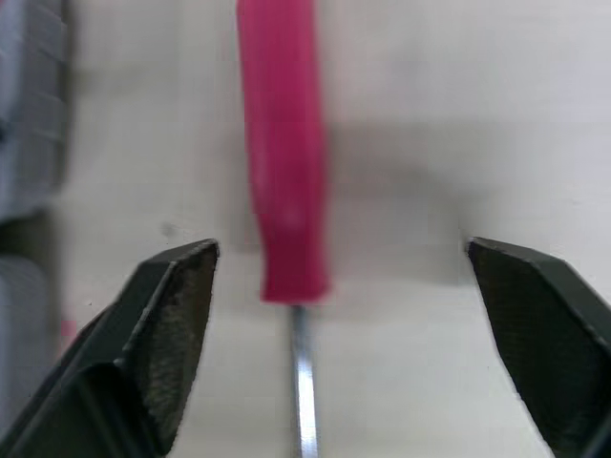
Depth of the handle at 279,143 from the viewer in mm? approximately 91 millimeters
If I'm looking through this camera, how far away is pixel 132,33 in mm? approximately 115 millimeters
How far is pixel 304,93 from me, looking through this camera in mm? approximately 90 millimeters
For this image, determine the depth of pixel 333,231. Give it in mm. approximately 108 millimeters
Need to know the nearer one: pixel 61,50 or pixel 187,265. pixel 187,265
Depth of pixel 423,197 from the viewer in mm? approximately 104 millimeters
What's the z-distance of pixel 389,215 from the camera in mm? approximately 106 millimeters
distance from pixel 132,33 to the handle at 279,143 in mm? approximately 66 millimeters
